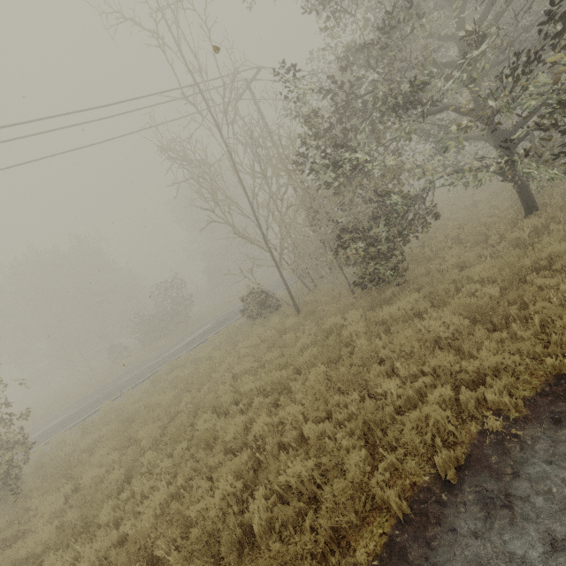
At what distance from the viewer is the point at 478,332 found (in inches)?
210

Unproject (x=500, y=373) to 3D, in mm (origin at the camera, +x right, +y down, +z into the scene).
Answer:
(3713, 1544, 4820)

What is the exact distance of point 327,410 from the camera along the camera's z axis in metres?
5.73

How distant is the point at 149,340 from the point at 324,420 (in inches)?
1045

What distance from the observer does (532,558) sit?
2750 mm

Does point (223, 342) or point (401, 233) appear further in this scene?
point (223, 342)

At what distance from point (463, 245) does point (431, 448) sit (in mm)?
9182

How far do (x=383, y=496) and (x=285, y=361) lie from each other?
15.8 feet

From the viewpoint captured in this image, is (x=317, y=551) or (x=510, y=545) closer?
(x=510, y=545)

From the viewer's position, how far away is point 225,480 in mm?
4867

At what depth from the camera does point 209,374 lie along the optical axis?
36.7ft

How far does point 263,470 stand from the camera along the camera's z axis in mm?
5375

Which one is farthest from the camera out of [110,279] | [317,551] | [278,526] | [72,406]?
[110,279]

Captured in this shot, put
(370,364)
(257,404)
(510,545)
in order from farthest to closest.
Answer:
(257,404) → (370,364) → (510,545)

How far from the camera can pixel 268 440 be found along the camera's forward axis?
5812 millimetres

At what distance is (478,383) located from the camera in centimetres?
482

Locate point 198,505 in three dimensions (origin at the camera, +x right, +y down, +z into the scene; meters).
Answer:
(-1.39, 3.66, 4.65)

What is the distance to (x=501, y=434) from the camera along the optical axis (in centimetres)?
389

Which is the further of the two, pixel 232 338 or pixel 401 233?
pixel 232 338

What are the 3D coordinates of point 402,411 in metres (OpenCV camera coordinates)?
(2.16, 2.32, 5.10)

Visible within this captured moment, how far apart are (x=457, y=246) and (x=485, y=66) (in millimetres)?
5473

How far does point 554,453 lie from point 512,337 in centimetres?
257

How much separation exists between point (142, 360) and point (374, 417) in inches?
891
